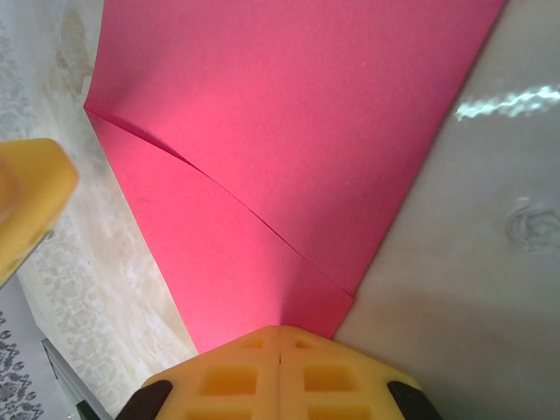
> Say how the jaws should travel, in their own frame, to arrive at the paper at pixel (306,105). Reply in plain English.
Along the gripper's own axes, the paper at pixel (306,105) is offset from the fingertips by 0.00 meters to the right, 0.06 meters up and 0.00 meters back.
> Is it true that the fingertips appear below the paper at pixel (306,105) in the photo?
Yes.
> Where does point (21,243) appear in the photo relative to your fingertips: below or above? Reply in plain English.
In the photo, point (21,243) is above the fingertips.
